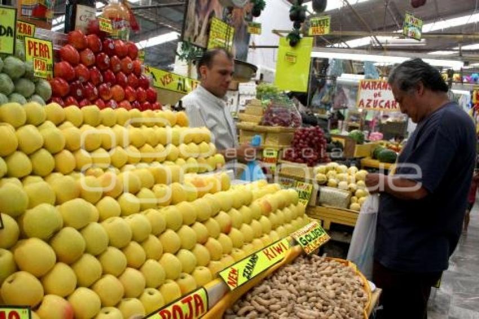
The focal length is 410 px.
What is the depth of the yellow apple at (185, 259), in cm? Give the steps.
Edge pixels: (182, 249), (191, 272)
True size ≈ 9.4 cm
Size in the image = √((191 − 182)² + (272 − 249)²) = 25 px
Depth = focal length × true size / size in the image = 410 × 9.4 / 25 = 154.2 cm
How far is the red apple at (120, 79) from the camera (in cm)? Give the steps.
Edge pixels: (121, 71), (121, 85)
True size ≈ 9.8 cm
Size in the image = 85 − 71 = 14 px
Depth = focal length × true size / size in the image = 410 × 9.8 / 14 = 287.0 cm
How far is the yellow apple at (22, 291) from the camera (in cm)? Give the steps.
Edge pixels: (0, 289), (44, 289)
True size ≈ 11.3 cm
Size in the image = 44 − 0 = 44 px
Depth = focal length × true size / size in the image = 410 × 11.3 / 44 = 105.3 cm
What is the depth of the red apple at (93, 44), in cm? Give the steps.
Edge pixels: (94, 34), (94, 52)
True size ≈ 12.0 cm
Size in the image = 52 − 34 = 18 px
Depth = focal length × true size / size in the image = 410 × 12.0 / 18 = 273.3 cm
